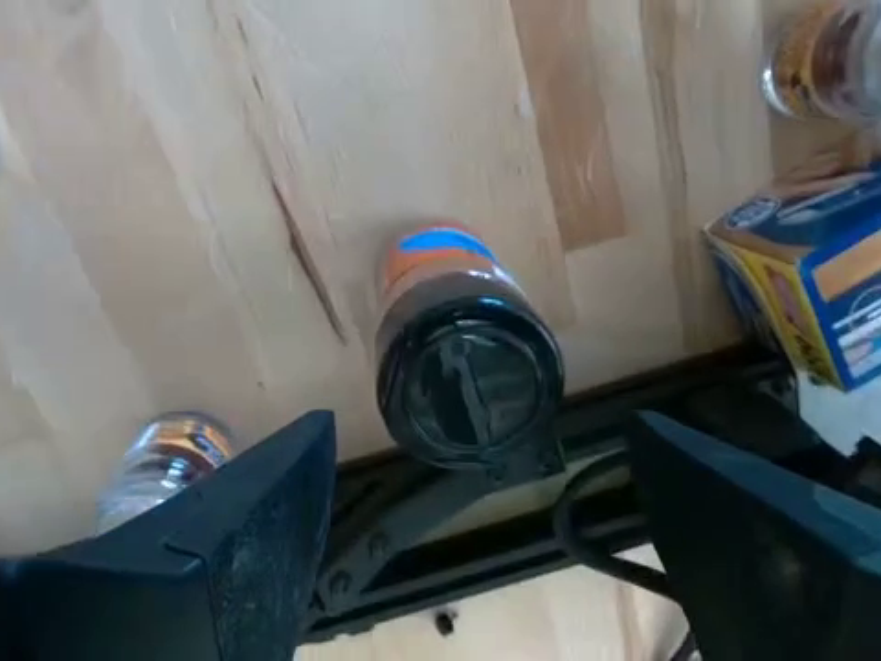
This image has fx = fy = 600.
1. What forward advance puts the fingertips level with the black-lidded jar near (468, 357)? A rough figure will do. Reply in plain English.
The black-lidded jar near (468, 357) lies ahead of the gripper tips, along the gripper axis, by 3 centimeters.
